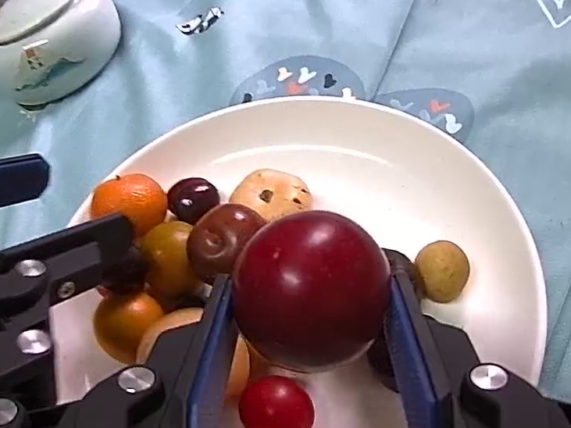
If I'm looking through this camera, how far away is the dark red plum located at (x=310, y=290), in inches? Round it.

4

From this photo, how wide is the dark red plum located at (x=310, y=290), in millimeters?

35

